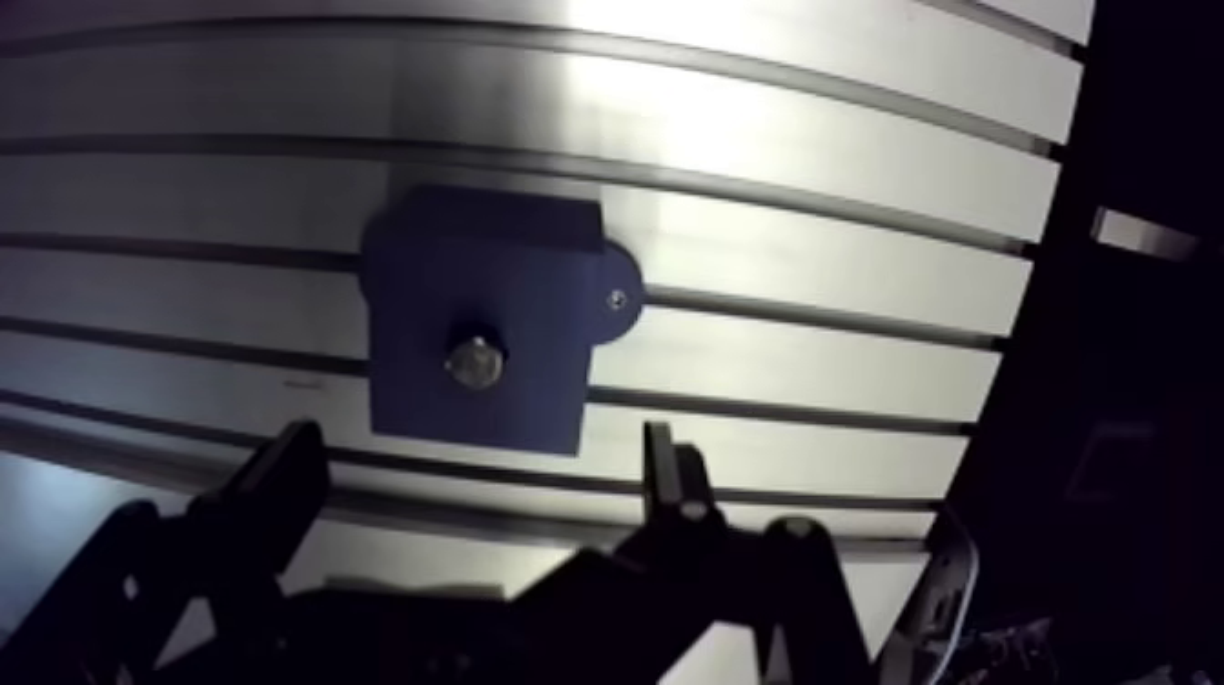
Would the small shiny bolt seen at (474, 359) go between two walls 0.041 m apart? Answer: yes
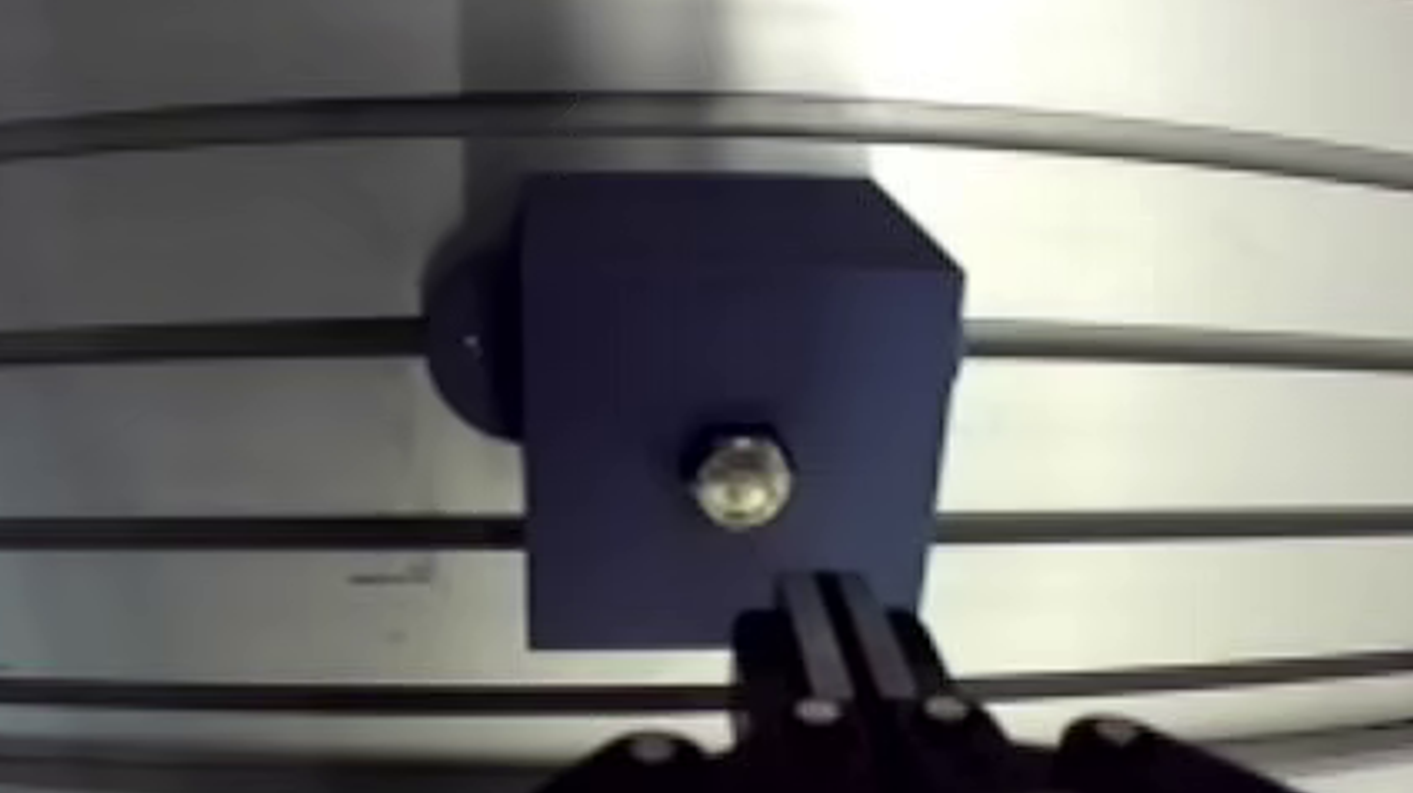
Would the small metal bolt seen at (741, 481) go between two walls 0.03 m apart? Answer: yes
